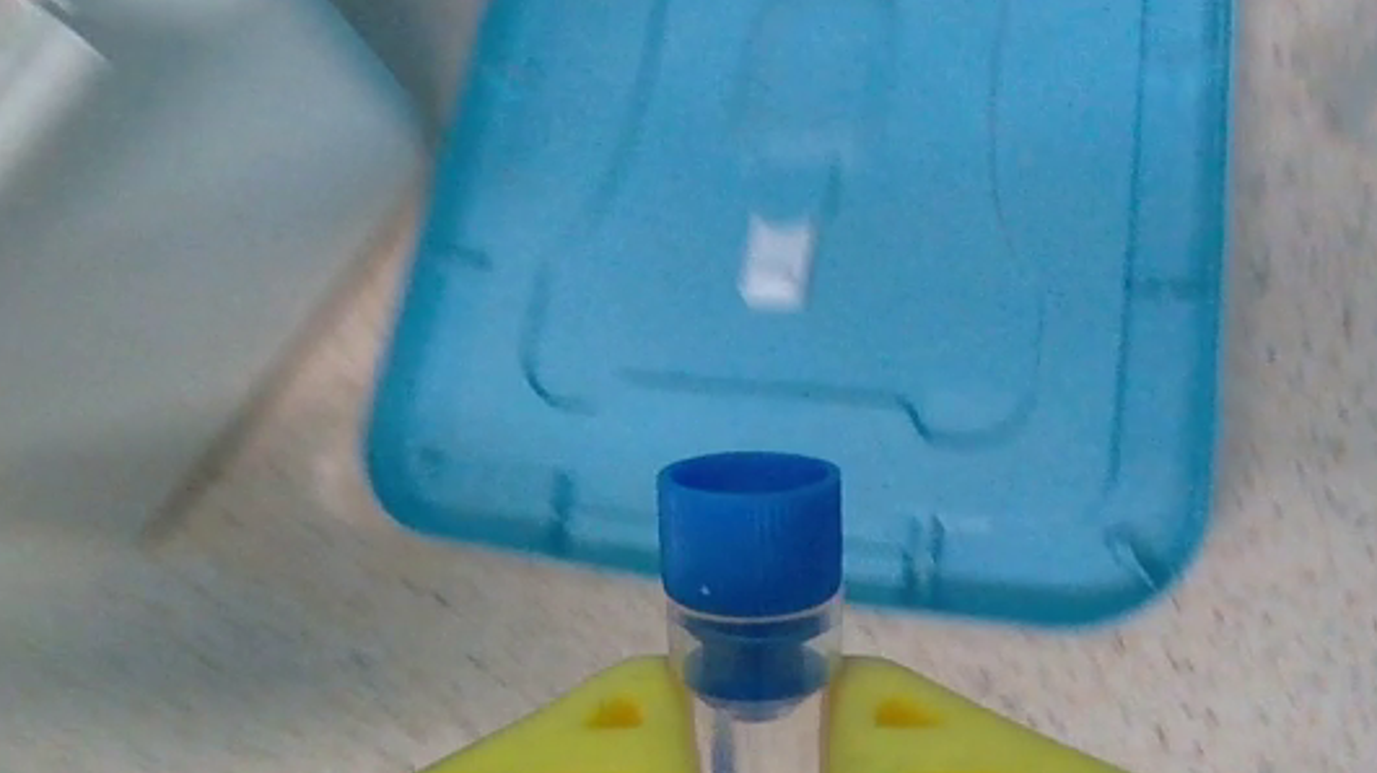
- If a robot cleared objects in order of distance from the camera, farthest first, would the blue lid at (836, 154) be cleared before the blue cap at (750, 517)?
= yes
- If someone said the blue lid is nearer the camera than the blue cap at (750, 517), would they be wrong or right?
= wrong
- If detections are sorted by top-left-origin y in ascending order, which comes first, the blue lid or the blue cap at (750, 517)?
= the blue lid
